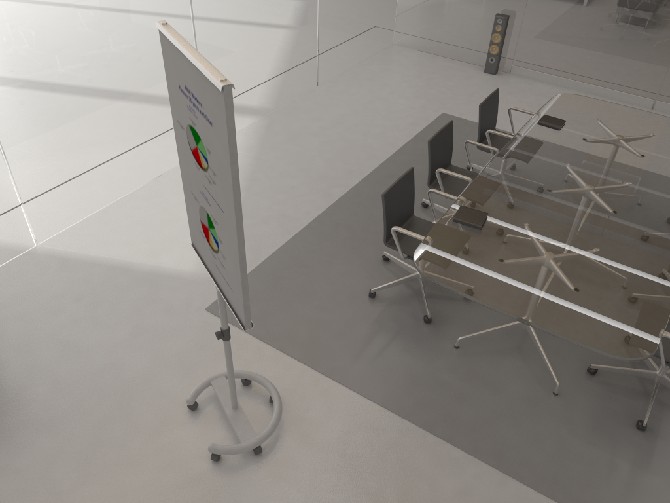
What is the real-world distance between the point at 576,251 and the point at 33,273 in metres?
3.66

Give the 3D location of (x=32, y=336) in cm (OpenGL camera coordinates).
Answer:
(-193, -54, -371)

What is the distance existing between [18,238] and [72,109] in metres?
1.03

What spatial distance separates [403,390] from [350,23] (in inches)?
198

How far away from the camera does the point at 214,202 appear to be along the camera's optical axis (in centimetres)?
223

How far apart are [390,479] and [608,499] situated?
112cm

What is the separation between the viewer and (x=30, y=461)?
303 centimetres

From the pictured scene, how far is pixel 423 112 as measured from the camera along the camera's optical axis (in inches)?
254

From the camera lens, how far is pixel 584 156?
14.1ft

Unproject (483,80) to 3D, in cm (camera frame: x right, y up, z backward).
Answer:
(185, 213, -723)

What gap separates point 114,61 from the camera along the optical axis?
4401 millimetres

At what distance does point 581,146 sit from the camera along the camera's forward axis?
441 centimetres

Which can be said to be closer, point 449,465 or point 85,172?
point 449,465

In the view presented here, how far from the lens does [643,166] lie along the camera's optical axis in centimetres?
420

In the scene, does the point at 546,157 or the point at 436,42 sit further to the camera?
the point at 436,42

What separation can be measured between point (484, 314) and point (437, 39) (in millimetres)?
4967

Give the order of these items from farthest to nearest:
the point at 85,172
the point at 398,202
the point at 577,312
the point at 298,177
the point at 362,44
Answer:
the point at 362,44, the point at 298,177, the point at 85,172, the point at 398,202, the point at 577,312

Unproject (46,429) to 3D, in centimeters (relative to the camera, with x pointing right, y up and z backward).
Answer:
(-158, -98, -318)

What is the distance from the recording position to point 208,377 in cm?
336

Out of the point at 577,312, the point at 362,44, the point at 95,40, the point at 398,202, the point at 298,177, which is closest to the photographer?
the point at 577,312

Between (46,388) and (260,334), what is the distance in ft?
4.24

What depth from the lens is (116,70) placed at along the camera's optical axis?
4443 mm
